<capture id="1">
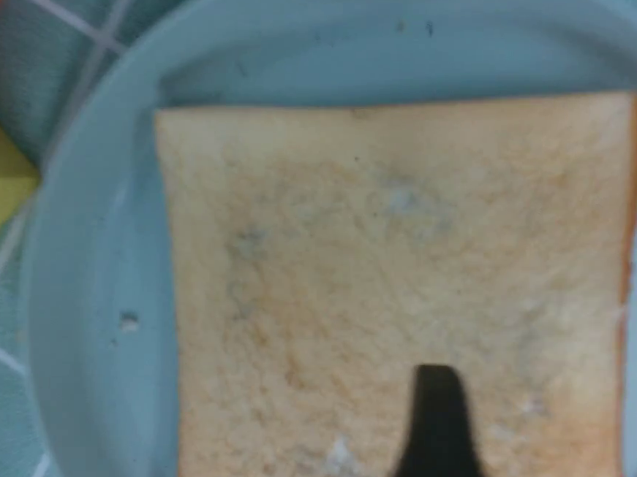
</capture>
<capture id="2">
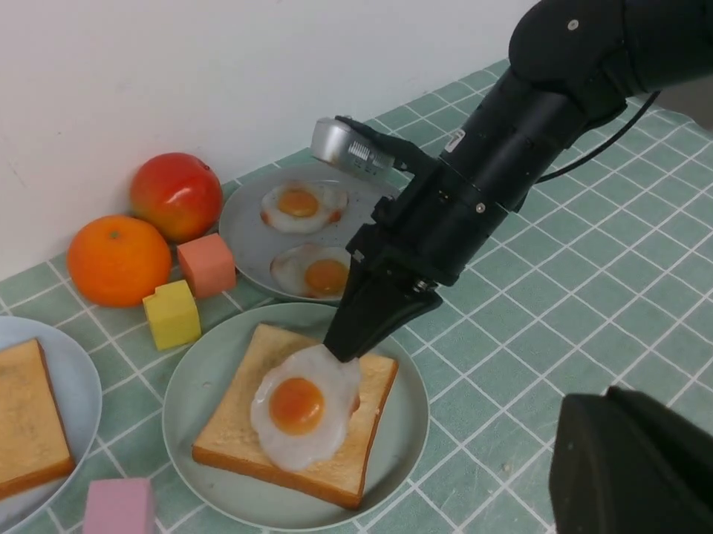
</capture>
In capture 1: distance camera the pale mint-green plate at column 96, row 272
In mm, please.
190

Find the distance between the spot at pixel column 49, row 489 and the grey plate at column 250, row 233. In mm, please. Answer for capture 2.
275

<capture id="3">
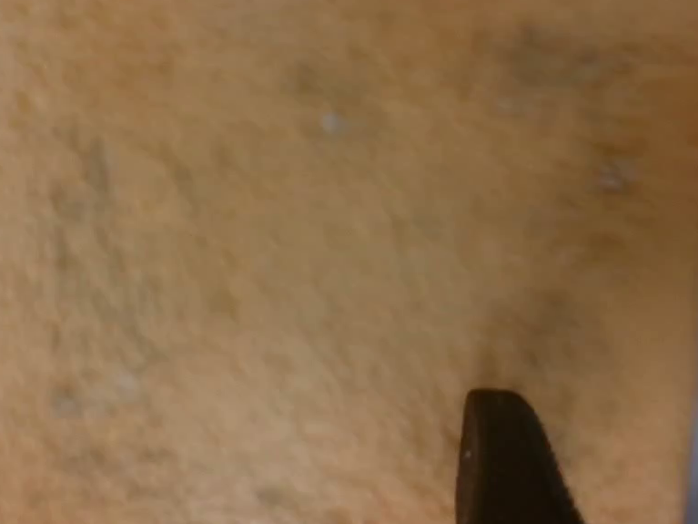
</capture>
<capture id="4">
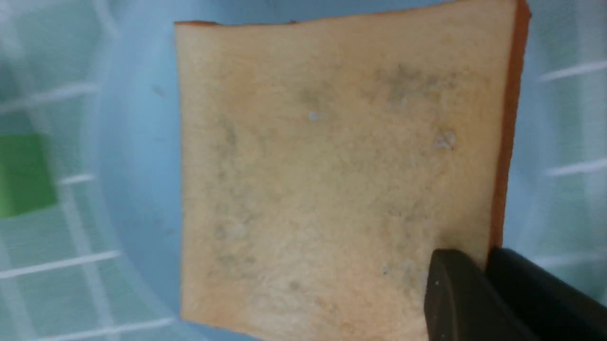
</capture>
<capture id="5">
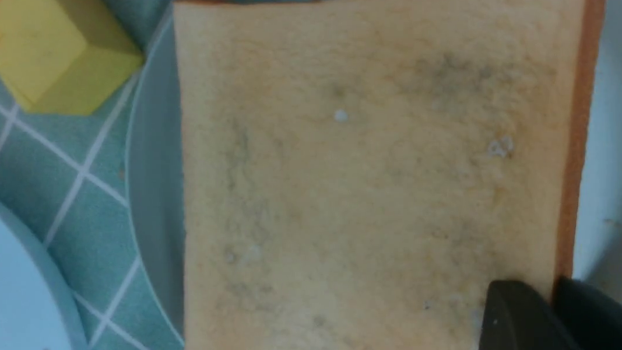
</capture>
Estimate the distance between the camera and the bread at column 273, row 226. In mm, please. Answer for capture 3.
115

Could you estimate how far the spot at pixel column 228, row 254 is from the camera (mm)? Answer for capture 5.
145

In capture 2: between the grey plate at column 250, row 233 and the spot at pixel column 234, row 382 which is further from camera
grey plate at column 250, row 233

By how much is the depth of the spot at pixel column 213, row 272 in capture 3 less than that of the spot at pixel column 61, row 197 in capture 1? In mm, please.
62

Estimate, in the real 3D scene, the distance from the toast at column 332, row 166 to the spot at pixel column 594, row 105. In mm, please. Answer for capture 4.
124

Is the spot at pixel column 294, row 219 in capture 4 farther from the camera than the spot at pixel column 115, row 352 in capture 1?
No

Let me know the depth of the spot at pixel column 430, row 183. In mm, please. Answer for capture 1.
156

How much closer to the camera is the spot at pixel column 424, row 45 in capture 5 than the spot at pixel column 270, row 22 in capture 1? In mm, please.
46

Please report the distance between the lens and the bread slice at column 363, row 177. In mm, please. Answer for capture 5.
128

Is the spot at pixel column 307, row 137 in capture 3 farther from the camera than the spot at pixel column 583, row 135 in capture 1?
No

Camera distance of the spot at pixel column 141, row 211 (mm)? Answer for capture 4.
195

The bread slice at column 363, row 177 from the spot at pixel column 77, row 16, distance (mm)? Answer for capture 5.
124

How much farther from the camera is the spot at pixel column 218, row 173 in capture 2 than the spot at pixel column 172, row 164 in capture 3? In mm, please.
545

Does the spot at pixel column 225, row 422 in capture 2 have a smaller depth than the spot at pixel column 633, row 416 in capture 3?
No

